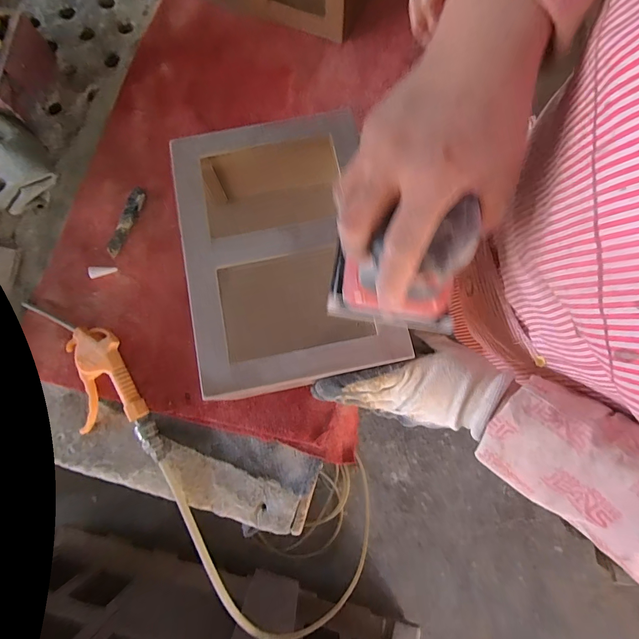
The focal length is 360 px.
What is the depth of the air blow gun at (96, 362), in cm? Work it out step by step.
Opposite edges: (23, 303), (161, 463)
Actual span ≈ 25.8 cm
Span in the image = √((161 − 23)² + (463 − 303)²) = 211 px
Depth = focal length × actual span ÷ span in the image = 360 × 25.8 ÷ 211 = 44.0 cm
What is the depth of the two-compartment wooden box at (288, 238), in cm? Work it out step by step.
Opposite edges: (258, 124), (308, 385)
Actual span ≈ 30.3 cm
Span in the image = √((308 − 258)² + (385 − 124)²) = 266 px
Depth = focal length × actual span ÷ span in the image = 360 × 30.3 ÷ 266 = 41.0 cm
